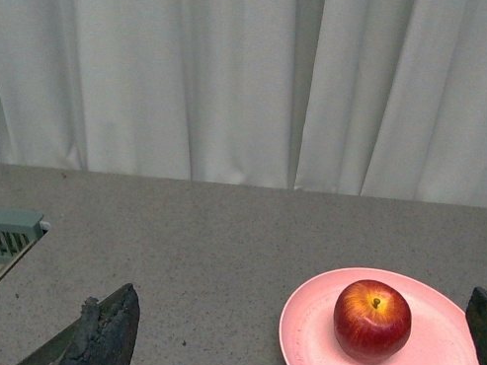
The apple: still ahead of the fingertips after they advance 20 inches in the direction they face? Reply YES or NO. NO.
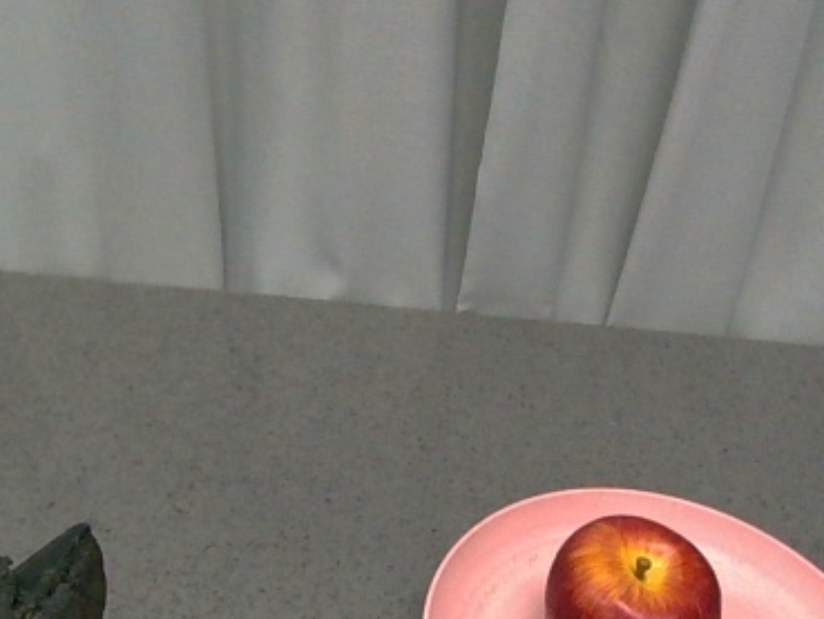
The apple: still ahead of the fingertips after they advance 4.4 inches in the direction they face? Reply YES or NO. YES.
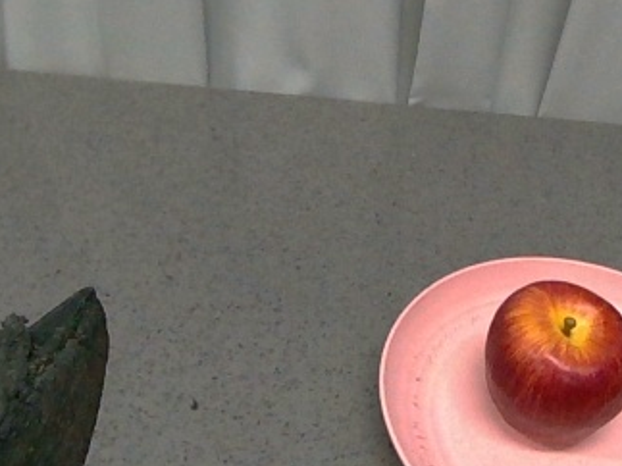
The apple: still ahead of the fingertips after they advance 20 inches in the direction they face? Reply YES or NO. NO.
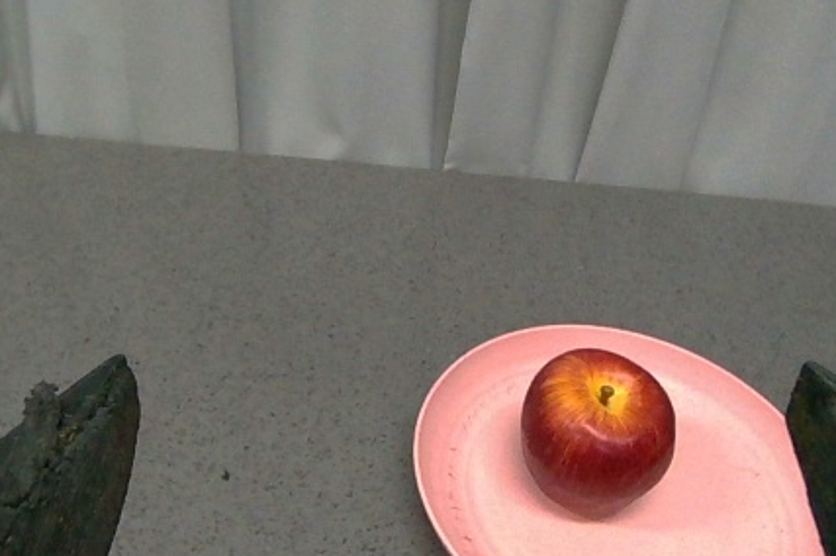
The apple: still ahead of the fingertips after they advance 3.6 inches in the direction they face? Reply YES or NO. YES.
